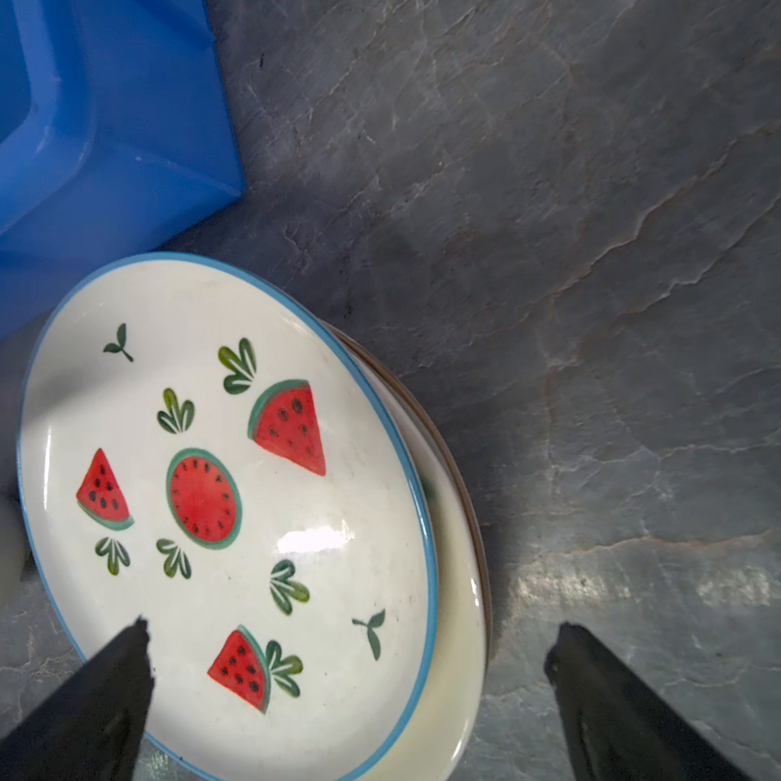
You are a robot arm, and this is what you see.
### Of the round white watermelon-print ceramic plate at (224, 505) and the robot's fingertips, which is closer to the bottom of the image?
The robot's fingertips are closer to the bottom edge than the round white watermelon-print ceramic plate at (224, 505).

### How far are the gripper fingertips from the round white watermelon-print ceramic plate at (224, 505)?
Looks like 10.9 cm.

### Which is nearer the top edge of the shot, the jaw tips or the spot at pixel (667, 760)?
The jaw tips are closer to the top edge than the spot at pixel (667, 760).

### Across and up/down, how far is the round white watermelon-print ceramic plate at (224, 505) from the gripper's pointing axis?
Move the gripper 5.1 cm left and 3.8 cm down.

